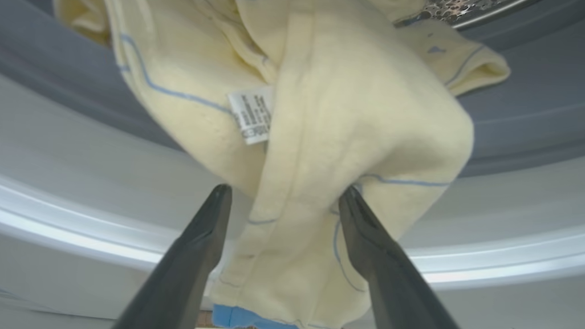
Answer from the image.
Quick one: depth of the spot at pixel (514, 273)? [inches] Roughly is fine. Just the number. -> 6
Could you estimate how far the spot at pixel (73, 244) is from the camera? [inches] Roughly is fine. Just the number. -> 6
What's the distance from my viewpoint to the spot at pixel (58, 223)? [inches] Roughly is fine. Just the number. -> 5
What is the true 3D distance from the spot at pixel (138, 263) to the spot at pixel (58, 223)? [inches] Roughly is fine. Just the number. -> 2
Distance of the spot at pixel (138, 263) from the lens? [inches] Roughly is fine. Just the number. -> 6
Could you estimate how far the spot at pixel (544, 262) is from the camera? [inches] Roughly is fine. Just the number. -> 6
